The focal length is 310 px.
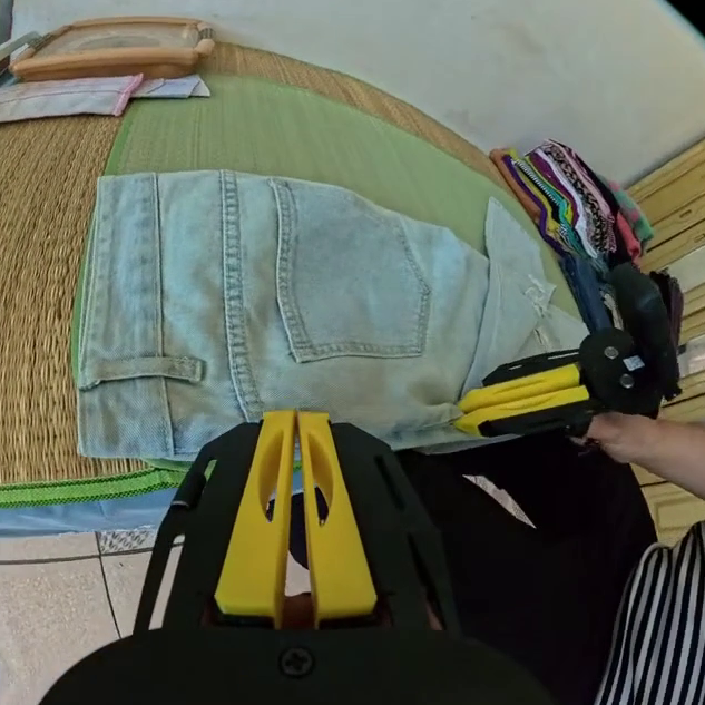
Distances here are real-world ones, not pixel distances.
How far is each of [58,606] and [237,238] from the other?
2.983ft

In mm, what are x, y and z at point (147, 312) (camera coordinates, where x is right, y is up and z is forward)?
(-156, 39, 211)

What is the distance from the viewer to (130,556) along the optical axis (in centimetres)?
51.7

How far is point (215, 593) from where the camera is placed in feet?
0.161

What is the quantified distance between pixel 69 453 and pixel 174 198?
0.242 m

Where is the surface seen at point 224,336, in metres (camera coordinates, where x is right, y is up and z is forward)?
(-0.099, 0.015, 0.234)

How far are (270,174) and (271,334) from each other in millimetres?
264

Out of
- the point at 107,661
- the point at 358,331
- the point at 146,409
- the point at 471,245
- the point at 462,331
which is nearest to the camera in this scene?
the point at 107,661

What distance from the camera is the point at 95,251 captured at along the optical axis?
209 mm

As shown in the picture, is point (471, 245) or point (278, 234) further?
point (471, 245)

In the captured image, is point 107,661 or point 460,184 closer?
point 107,661

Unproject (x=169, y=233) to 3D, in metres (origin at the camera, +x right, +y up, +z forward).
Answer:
(-0.154, 0.114, 0.242)

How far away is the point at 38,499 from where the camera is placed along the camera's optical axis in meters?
0.121

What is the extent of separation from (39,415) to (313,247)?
284 millimetres

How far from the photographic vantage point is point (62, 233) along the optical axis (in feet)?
0.688

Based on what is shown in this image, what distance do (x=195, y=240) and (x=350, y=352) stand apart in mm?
174

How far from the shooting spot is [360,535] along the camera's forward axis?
7.0 cm

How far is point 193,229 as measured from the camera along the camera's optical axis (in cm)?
25.3

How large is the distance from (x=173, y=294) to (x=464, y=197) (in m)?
0.717

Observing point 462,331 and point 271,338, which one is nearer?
point 271,338

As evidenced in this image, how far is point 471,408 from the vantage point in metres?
0.322

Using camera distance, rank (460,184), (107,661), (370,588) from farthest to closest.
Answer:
1. (460,184)
2. (370,588)
3. (107,661)

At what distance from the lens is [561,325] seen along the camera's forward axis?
0.712m
